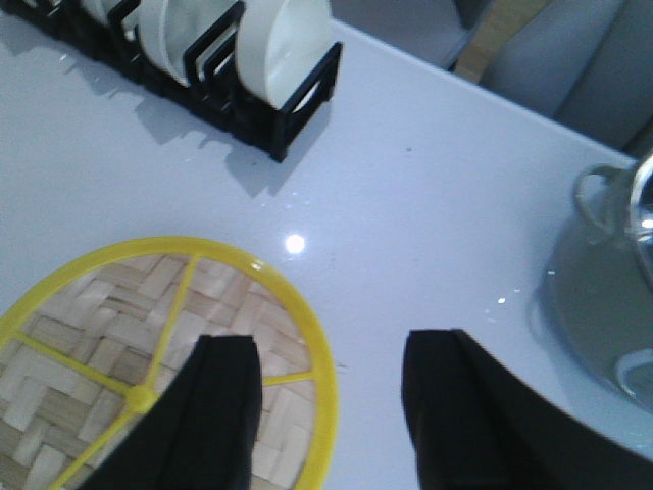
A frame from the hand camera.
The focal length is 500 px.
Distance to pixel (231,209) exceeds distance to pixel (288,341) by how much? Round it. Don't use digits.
Eight inches.
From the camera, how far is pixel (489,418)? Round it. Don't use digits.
Three inches.
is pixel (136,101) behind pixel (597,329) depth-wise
Yes.
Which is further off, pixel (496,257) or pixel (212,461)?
Pixel (496,257).
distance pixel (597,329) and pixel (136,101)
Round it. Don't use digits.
Twenty-one inches.
